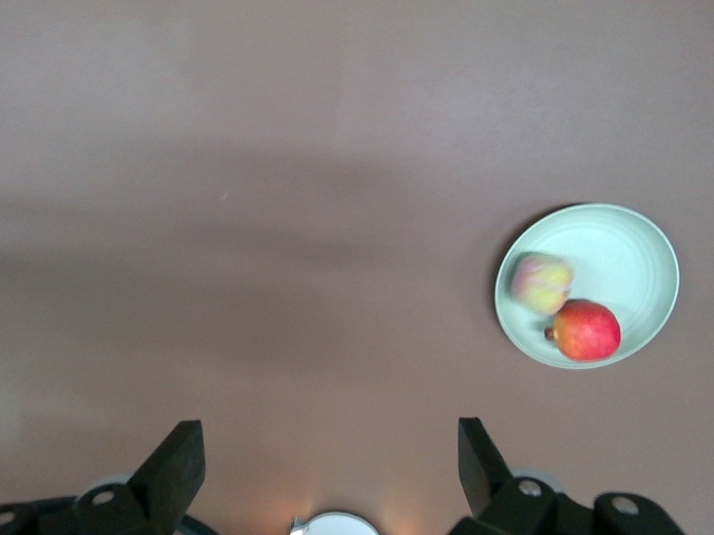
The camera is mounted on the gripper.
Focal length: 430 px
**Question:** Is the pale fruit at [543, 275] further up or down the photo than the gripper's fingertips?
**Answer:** up

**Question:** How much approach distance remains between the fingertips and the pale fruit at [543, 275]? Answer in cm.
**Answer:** 36.5

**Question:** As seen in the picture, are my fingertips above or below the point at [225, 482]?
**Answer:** above

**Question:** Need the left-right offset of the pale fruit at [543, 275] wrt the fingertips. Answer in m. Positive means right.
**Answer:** +0.240

